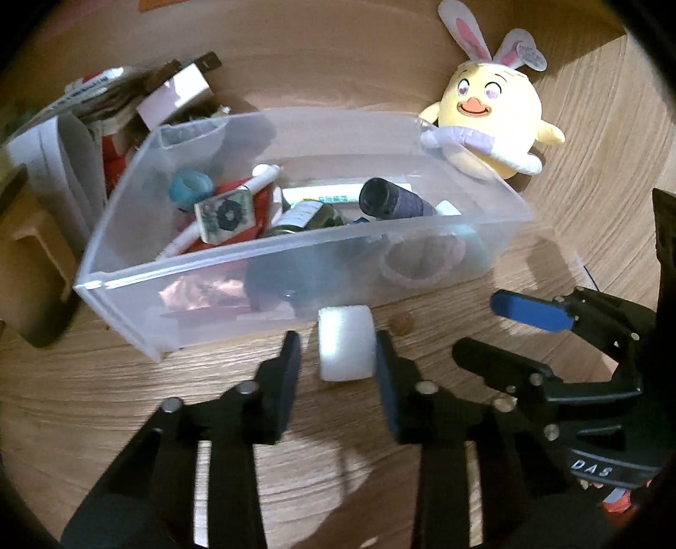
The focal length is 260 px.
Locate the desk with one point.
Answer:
(126, 401)

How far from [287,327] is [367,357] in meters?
0.06

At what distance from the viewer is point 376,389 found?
13.3 centimetres

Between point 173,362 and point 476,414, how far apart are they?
0.15 metres

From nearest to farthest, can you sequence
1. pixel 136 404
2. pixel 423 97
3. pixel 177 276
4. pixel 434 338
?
pixel 177 276 < pixel 136 404 < pixel 434 338 < pixel 423 97

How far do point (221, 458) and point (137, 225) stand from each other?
0.427 ft

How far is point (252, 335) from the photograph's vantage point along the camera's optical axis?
0.14 m

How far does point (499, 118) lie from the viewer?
0.23 metres

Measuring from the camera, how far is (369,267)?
0.12 metres

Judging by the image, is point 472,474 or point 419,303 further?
point 419,303

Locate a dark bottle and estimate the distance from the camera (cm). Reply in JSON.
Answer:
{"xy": [393, 201], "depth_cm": 15.8}

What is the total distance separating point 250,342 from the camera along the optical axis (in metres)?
0.14

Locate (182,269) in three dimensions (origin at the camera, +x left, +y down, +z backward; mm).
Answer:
(53, -1, -78)

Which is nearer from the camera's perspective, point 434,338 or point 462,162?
point 434,338

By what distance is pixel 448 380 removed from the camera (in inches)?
5.49

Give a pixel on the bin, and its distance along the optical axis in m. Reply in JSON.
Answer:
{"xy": [261, 262], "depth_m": 0.092}

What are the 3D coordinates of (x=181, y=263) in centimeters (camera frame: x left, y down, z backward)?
(5.3, -0.3, -7.7)

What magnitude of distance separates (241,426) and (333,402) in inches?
2.93

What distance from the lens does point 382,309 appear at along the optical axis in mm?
167

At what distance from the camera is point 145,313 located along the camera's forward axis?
0.09 m
